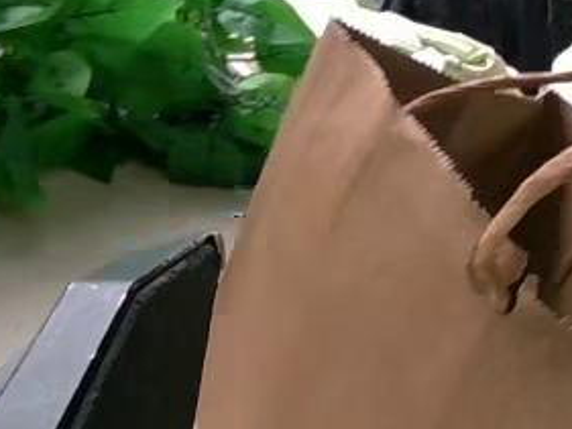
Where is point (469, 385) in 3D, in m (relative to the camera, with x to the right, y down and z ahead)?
(0.037, 0.035, 0.160)

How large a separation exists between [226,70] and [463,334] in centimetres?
33.7

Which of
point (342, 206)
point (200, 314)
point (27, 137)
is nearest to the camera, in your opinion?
point (200, 314)

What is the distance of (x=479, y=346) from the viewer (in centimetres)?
15.9

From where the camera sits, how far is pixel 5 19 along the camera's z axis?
0.38 m

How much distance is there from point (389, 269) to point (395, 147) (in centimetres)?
3.1

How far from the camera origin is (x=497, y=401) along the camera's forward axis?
151mm

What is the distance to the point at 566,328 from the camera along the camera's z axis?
0.453 ft

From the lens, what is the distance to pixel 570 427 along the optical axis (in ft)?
0.44

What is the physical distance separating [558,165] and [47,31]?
0.32 m

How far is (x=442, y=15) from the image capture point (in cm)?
85.3

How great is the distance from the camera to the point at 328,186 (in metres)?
0.23

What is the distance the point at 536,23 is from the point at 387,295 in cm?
82.2

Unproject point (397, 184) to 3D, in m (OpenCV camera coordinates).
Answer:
(0.028, -0.007, 0.197)

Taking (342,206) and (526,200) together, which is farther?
(342,206)

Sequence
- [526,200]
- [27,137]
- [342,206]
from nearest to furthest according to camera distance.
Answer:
[526,200]
[342,206]
[27,137]

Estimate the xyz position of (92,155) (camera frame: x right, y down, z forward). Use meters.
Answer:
(-0.099, -0.031, 0.446)

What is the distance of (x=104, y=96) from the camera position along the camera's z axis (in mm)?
444

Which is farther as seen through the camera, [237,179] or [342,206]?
[237,179]

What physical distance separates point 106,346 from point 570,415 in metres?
0.09

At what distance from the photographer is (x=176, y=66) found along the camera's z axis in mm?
448

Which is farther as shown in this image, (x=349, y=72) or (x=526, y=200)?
(x=349, y=72)

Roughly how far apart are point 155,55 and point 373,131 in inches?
9.89
